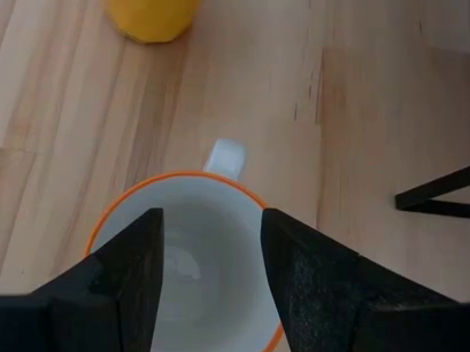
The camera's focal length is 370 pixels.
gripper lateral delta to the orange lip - 0.4 centimeters to the left
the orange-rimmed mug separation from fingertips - 7.0 centimeters
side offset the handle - 0.9 centimeters to the right
